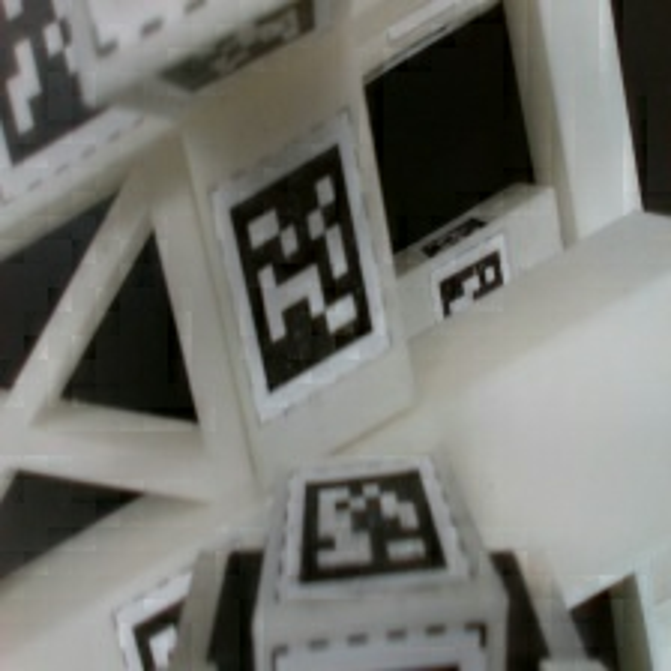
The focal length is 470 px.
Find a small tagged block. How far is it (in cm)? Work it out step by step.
Pixel: (369, 564)
Edges: (265, 564), (489, 564)
Apparent size = 489 - 265 = 224 px
True size ~ 2.8 cm
Depth = focal length * true size / apparent size = 470 * 2.8 / 224 = 5.9 cm
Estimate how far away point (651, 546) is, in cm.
8.5
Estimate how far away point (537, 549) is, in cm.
8.5
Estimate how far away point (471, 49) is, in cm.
16.7
